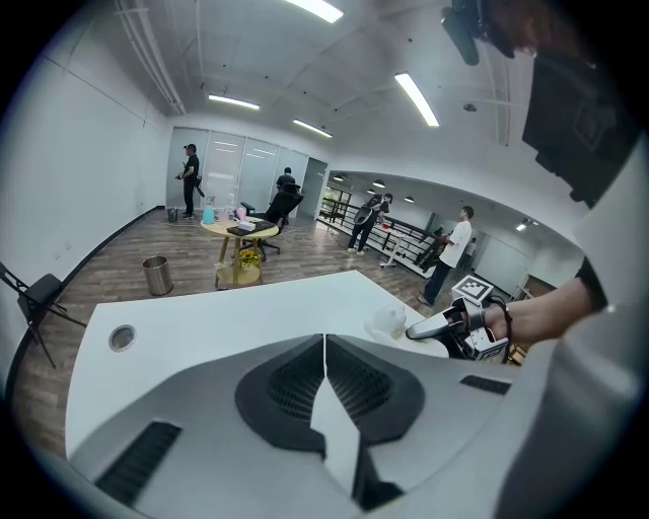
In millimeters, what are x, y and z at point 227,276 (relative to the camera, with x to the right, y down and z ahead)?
(-821, 141, 1172)

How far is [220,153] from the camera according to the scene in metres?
3.43

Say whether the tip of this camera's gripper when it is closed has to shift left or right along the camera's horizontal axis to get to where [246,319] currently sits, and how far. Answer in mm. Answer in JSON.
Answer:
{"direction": "left", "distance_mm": 187}

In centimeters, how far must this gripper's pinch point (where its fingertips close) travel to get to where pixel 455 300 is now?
27.0

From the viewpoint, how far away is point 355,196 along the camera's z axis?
5515mm

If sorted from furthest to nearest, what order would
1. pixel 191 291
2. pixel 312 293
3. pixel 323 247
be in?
pixel 323 247 → pixel 191 291 → pixel 312 293

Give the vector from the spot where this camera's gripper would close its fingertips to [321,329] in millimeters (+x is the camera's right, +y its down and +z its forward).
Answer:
(-14, 119, 247)

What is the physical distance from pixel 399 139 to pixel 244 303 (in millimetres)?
4773

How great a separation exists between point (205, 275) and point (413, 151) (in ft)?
15.58

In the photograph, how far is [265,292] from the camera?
16.58 inches

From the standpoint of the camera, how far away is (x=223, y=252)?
122.7 cm

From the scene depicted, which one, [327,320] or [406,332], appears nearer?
[406,332]

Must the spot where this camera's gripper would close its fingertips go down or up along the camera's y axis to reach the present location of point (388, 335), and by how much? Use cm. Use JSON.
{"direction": "down", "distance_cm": 7.8}

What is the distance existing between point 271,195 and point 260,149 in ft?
5.00

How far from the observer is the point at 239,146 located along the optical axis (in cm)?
361.8

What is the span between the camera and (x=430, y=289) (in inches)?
82.70

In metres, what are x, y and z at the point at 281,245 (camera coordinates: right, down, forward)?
(-0.812, -0.261, 2.818)

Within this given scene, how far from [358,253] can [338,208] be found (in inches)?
101.89

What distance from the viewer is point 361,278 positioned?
0.67 metres

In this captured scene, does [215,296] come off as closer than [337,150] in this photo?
Yes

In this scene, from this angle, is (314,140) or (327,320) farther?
(314,140)

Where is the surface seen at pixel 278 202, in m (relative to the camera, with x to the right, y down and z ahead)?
(-0.557, -0.695, 1.745)

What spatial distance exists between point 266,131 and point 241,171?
150.1 cm

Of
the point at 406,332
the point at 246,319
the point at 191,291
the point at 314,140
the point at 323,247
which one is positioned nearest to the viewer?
the point at 406,332

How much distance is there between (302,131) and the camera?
4303mm

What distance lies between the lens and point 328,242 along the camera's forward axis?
3.74 meters

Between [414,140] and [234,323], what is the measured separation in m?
4.63
